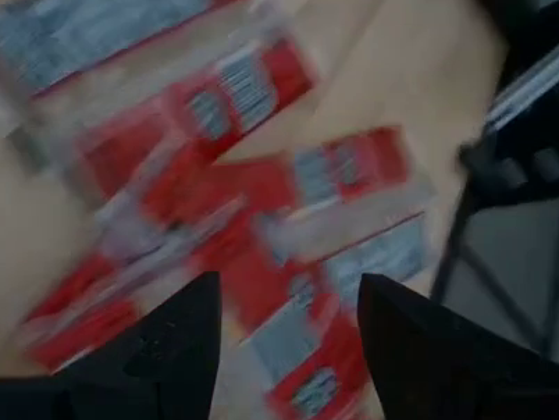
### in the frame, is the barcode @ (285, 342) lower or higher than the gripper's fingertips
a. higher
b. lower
b

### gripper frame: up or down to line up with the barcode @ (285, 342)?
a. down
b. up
a

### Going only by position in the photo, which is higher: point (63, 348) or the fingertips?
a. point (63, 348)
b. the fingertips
b

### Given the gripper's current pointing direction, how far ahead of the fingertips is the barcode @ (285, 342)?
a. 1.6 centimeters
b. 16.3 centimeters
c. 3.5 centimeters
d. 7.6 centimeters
d

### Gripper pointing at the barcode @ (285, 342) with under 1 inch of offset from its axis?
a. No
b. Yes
a

